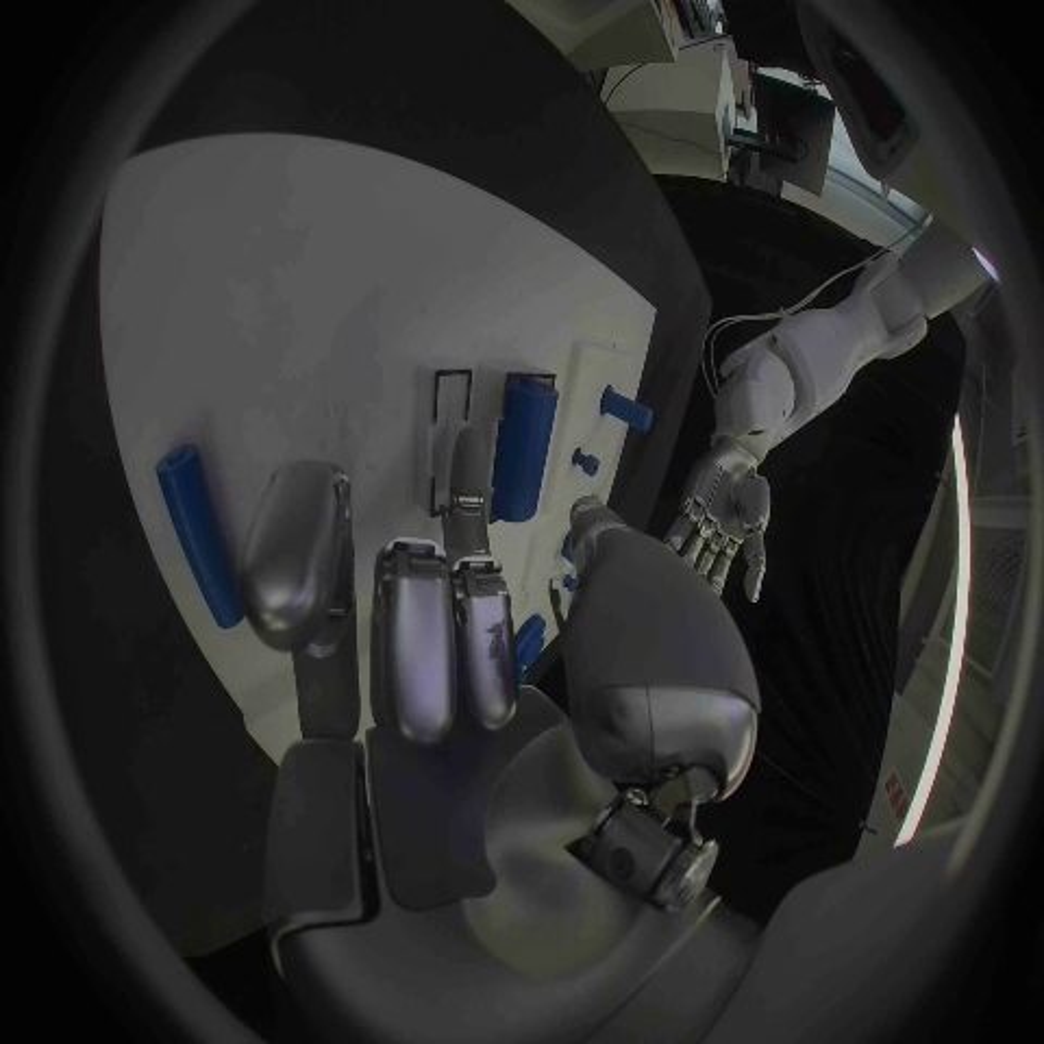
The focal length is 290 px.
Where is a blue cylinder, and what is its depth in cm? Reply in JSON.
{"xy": [527, 423], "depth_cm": 14.0}
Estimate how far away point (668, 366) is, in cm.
37.7
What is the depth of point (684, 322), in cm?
37.1
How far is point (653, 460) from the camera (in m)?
0.480
